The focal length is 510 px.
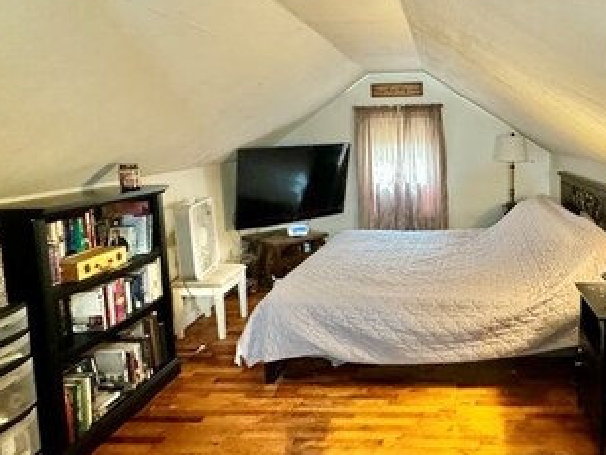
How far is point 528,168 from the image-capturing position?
525cm

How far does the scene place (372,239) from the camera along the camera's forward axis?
441cm

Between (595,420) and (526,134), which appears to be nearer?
(595,420)

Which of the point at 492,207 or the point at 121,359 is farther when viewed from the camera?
the point at 492,207

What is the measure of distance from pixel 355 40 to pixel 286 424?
95.8 inches

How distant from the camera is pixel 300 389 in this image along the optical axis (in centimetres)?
325

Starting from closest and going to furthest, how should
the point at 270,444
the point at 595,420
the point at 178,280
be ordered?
1. the point at 595,420
2. the point at 270,444
3. the point at 178,280

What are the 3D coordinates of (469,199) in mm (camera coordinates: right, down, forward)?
(1905, -317, 5492)

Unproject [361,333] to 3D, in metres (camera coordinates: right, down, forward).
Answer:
(0.38, 0.63, 3.11)

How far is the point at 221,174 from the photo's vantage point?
203 inches

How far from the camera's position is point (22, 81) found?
206 centimetres

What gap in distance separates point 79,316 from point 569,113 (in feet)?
9.20

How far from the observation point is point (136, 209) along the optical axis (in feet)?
11.2

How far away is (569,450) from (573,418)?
0.28m

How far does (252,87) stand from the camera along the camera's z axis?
3.49 meters

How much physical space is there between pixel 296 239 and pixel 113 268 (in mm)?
2435

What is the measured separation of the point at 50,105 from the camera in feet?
7.57

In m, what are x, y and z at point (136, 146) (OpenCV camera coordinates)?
(-0.93, -0.49, 3.28)

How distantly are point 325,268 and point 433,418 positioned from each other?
4.30ft

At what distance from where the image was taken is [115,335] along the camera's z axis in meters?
3.18

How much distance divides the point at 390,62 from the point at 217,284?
7.74 feet

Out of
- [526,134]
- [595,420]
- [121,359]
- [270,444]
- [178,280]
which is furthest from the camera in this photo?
[526,134]
